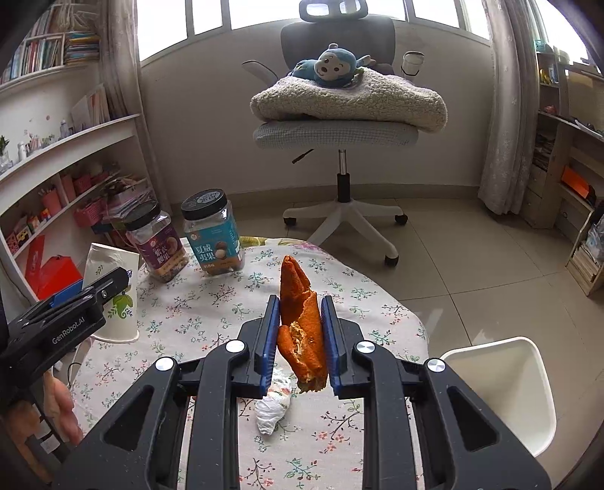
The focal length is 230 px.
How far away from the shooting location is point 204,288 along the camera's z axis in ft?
1.431

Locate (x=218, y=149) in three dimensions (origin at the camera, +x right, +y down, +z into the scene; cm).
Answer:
(-47.1, -54.7, 116.6)

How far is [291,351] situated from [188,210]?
371 mm

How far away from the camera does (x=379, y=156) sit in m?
1.164

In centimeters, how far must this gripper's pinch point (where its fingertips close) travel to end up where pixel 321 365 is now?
4.1

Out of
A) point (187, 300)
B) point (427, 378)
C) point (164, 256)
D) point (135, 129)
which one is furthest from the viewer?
point (135, 129)

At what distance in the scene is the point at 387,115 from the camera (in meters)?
0.488

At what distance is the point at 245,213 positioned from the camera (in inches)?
51.08

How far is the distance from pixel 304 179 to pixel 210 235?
952mm

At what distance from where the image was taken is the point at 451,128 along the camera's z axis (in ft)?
3.286

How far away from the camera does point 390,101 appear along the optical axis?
45.7cm

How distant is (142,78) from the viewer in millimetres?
858

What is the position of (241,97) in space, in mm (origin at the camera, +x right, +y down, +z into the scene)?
(-313, -778, 1002)

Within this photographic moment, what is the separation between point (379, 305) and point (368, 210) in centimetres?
63.7

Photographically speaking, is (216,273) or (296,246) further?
(296,246)

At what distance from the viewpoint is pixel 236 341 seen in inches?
3.19

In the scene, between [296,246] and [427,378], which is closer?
[427,378]

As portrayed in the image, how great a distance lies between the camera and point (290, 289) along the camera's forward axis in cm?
11.7

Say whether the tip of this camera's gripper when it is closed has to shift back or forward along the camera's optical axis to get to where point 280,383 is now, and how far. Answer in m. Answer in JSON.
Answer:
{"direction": "forward", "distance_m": 0.122}

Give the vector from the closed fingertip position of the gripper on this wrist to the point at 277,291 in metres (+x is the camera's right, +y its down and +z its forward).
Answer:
(-0.044, 0.043, 0.279)

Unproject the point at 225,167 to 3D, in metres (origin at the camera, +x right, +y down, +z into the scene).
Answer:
(-0.442, -0.452, 1.237)

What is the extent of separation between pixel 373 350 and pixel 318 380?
3.1 centimetres

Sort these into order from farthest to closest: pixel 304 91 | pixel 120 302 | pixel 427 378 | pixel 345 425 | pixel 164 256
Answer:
pixel 304 91 > pixel 164 256 > pixel 345 425 > pixel 120 302 > pixel 427 378

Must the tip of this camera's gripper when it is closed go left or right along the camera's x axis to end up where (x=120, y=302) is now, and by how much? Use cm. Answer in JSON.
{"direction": "left", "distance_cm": 15.3}

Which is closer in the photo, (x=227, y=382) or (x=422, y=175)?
(x=227, y=382)

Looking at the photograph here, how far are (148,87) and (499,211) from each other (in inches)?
84.81

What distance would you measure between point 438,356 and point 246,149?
126.7cm
